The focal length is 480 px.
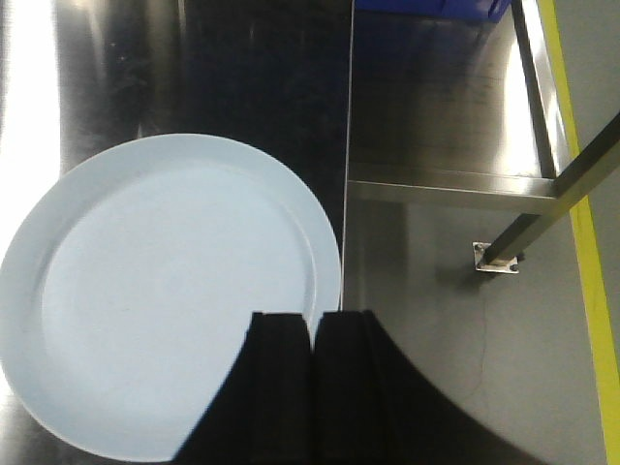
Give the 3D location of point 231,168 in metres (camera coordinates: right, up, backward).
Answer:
(-0.052, 0.036, -0.313)

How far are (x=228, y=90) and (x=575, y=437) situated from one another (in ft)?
3.434

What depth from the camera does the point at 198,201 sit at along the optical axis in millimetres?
310

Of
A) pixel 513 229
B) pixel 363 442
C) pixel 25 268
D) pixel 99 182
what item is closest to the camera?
pixel 363 442

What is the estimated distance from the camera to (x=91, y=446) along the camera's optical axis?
0.238 m

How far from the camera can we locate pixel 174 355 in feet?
0.884

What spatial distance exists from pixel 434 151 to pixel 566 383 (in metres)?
0.616

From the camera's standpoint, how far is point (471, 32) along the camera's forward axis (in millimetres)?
1039

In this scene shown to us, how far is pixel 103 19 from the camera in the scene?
389 mm

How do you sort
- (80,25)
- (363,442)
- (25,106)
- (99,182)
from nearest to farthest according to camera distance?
(363,442)
(99,182)
(25,106)
(80,25)

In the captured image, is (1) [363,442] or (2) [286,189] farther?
(2) [286,189]

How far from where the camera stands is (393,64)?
3.219 feet

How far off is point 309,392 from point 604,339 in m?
1.272

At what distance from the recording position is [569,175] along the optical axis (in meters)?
0.782

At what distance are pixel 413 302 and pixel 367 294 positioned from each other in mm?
108

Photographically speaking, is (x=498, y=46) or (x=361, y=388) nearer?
(x=361, y=388)

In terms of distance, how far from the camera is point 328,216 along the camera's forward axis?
1.021ft

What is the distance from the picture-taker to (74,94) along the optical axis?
0.352 m

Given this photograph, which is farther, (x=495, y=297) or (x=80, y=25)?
(x=495, y=297)

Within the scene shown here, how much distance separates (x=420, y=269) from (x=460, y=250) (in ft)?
0.392

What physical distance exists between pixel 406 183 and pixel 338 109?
472 mm

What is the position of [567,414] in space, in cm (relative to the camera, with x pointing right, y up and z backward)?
(53.9, -40.3, -104.0)

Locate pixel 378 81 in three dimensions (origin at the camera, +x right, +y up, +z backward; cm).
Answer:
(13.1, 27.9, -95.5)
